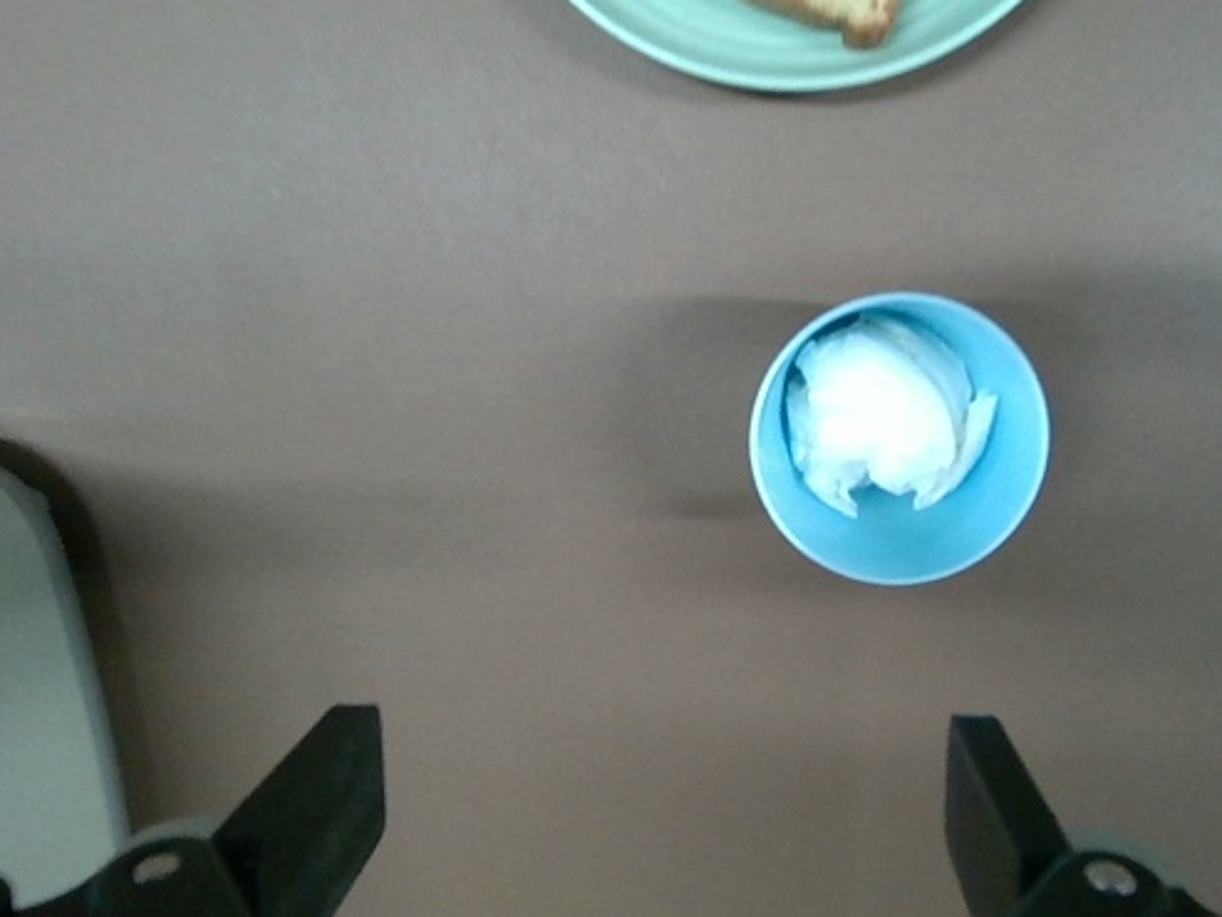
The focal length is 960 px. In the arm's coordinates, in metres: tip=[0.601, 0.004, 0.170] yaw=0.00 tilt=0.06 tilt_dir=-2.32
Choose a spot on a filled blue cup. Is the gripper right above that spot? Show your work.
Filled blue cup: pixel (898, 444)
Going straight down, the gripper lands at: (719, 511)
Error right in the picture ≈ 0.056 m
Error up in the picture ≈ 0.032 m
Picture right, in the arm's axes = (cos(yaw), sin(yaw)) = (cos(0.00), sin(0.00)) = (1.000, 0.000)
Picture up, in the arm's axes = (-sin(yaw), cos(yaw)) = (0.000, 1.000)
Move = error right × picture right + error up × picture up = 0.056 × (1.000, 0.000) + 0.032 × (0.000, 1.000) = (0.056, 0.032) m
Goal = tip + move = (0.601, 0.004) + (0.056, 0.032) = (0.657, 0.036) m
Distance to move = √(0.056² + 0.032²) = 0.064 m
Lined up (within 0.02 m)? 0.064 ≥ 0.02, so no
